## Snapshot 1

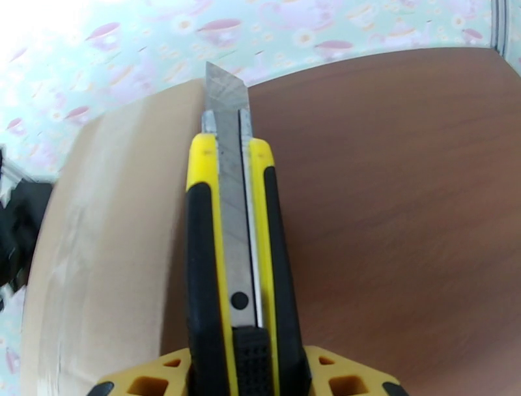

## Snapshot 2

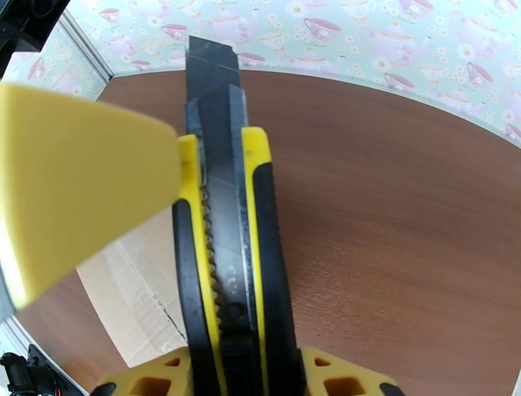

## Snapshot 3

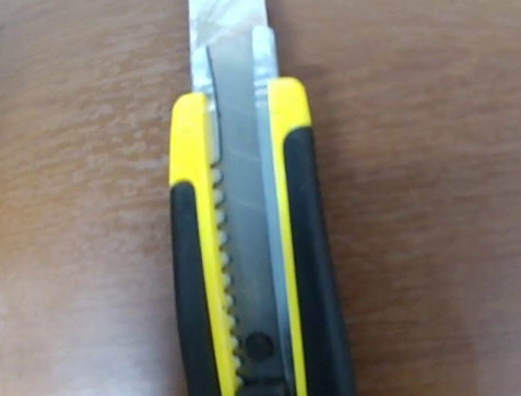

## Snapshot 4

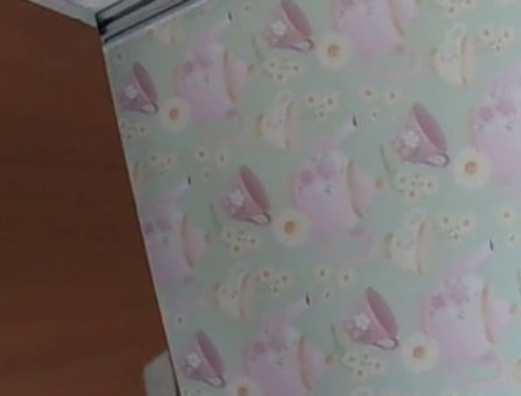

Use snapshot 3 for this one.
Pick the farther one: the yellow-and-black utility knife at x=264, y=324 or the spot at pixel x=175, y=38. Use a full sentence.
Of the yellow-and-black utility knife at x=264, y=324 and the spot at pixel x=175, y=38, the camera is farther from the spot at pixel x=175, y=38.
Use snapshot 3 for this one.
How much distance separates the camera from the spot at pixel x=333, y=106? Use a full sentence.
In camera coordinates, the spot at pixel x=333, y=106 has a depth of 9.8cm.
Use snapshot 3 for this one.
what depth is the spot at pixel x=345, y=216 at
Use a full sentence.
The range from the camera to the spot at pixel x=345, y=216 is 9.6cm.
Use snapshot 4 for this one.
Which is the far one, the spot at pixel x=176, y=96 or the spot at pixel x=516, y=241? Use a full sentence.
Of the spot at pixel x=176, y=96 and the spot at pixel x=516, y=241, the one with the larger depth is the spot at pixel x=176, y=96.
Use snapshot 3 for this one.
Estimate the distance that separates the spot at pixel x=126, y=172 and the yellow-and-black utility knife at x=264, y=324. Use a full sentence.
As the crow flies, the spot at pixel x=126, y=172 to the yellow-and-black utility knife at x=264, y=324 is 4.8cm.
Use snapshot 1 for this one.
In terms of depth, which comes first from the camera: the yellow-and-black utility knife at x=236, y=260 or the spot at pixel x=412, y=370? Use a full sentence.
Of the yellow-and-black utility knife at x=236, y=260 and the spot at pixel x=412, y=370, the shallower in depth is the yellow-and-black utility knife at x=236, y=260.
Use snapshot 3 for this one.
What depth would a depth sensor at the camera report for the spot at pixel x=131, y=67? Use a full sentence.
The depth of the spot at pixel x=131, y=67 is 10.6cm.
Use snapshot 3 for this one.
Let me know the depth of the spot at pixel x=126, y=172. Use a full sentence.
The spot at pixel x=126, y=172 has a depth from the camera of 10.4cm.
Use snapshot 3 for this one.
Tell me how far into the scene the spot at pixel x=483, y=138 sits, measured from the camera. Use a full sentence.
The spot at pixel x=483, y=138 sits 9.3cm from the camera.
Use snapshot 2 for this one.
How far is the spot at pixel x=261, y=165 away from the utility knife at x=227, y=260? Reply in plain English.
Straight-line distance, the spot at pixel x=261, y=165 to the utility knife at x=227, y=260: 2.7cm.
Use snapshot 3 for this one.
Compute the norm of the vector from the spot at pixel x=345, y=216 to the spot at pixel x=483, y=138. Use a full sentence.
A straight line from the spot at pixel x=345, y=216 to the spot at pixel x=483, y=138 would be 3.6cm long.
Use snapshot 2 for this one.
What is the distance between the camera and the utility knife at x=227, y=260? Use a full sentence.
Looking through the camera, the utility knife at x=227, y=260 is about 7.3cm away.
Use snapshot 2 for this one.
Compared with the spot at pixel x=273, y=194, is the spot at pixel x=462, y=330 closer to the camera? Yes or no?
no
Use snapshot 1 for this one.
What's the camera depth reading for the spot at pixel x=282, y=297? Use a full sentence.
The spot at pixel x=282, y=297 lies at roughly 7.3cm from the camera.
